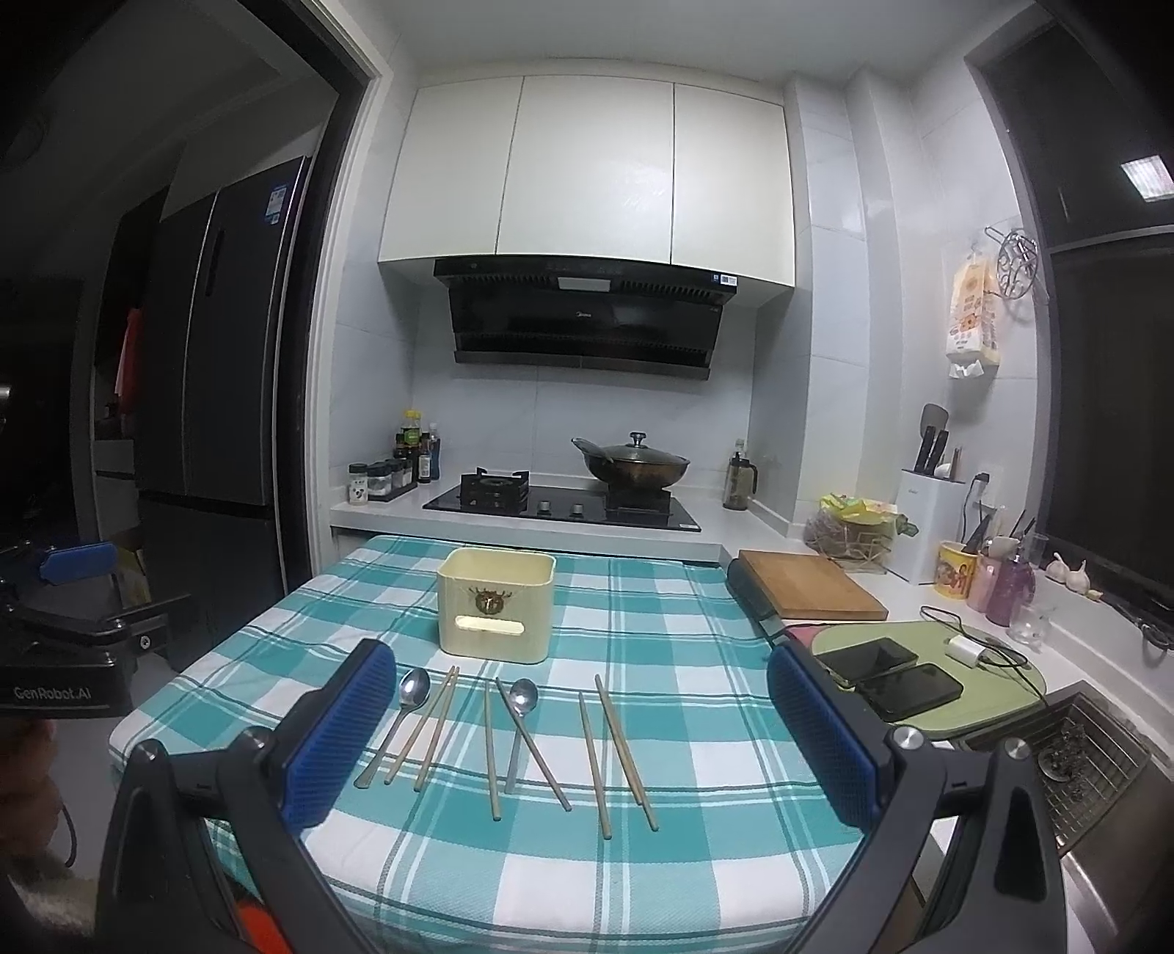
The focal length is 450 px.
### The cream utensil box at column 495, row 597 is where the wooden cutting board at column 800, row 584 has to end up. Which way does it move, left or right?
left

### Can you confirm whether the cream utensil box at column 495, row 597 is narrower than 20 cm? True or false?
true

